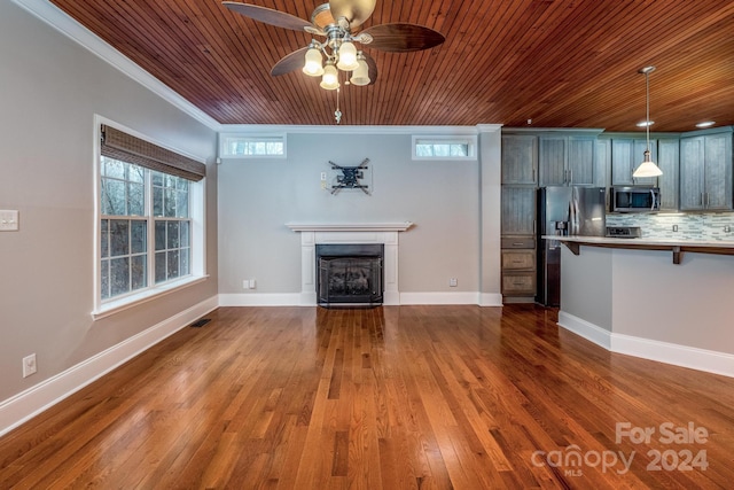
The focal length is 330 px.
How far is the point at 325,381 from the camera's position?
260cm

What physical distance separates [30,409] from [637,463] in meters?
3.51

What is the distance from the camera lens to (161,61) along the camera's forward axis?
2990mm

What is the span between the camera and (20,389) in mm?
2053

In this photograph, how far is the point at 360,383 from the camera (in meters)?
2.56

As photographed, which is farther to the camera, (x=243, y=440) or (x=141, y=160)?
(x=141, y=160)

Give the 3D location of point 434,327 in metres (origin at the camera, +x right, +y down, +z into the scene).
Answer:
(0.80, 0.99, 4.00)

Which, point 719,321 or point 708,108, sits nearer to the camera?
point 719,321

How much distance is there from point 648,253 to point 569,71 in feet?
6.09

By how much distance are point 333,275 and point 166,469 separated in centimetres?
340

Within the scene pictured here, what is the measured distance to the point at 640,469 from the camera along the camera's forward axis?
1640mm

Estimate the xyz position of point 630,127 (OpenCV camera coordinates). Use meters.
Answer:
(4.00, -1.78, 5.07)

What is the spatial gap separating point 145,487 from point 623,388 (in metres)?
3.03

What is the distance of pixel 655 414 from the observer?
210 centimetres

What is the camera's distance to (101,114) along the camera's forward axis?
270 cm

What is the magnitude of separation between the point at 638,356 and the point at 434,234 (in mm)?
2827

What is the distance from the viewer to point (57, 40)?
7.53ft

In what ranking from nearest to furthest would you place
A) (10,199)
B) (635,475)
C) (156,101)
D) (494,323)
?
(635,475)
(10,199)
(156,101)
(494,323)

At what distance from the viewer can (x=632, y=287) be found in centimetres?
309

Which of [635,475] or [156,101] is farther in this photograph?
[156,101]

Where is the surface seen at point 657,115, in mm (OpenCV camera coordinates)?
(3896, -1737, 4469)

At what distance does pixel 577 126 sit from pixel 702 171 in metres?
2.09

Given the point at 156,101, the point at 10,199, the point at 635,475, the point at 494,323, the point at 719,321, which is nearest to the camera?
the point at 635,475
